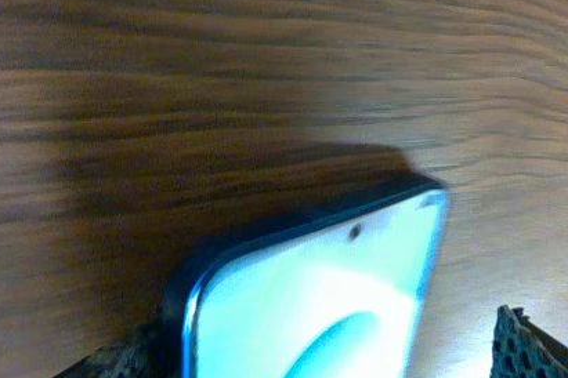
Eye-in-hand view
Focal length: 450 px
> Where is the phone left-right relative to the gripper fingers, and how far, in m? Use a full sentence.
Measured left/right from the fingertips, the phone sits 0.010 m left.
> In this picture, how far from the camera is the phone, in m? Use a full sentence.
The camera sees the phone at a depth of 0.089 m.
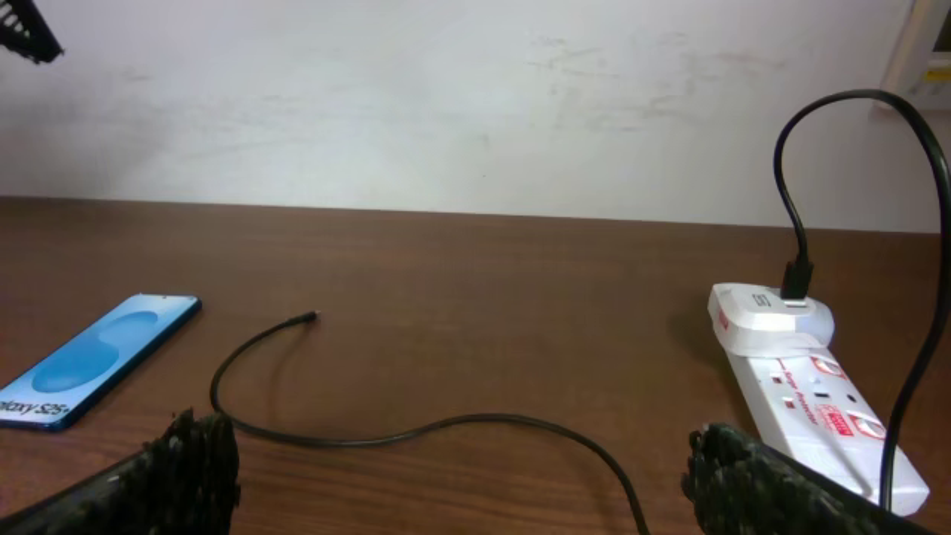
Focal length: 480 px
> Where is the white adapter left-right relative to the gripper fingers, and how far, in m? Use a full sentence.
Measured left/right from the fingertips, the white adapter sits 0.204 m right.
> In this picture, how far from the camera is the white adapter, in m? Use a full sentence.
The camera sees the white adapter at a depth of 0.286 m.
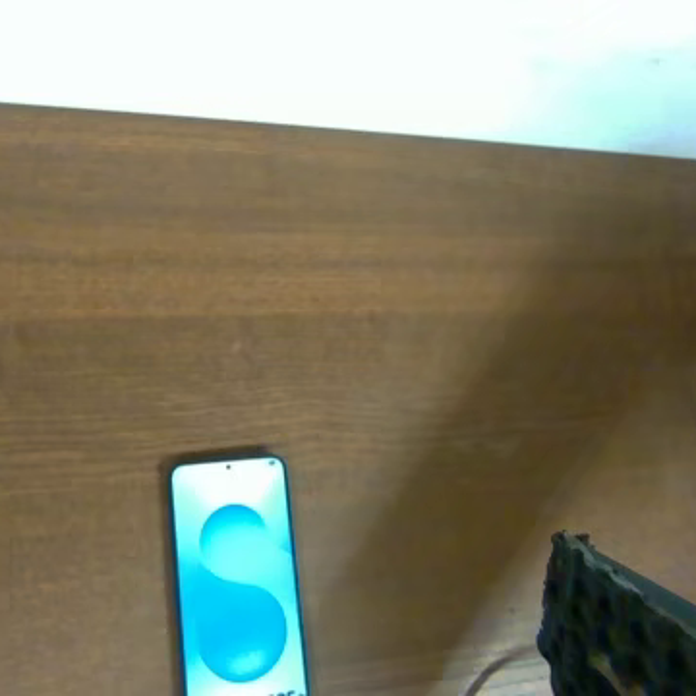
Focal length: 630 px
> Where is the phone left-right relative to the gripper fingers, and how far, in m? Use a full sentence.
Measured left/right from the fingertips, the phone sits 0.012 m left.
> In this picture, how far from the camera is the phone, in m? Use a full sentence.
The camera sees the phone at a depth of 0.381 m.
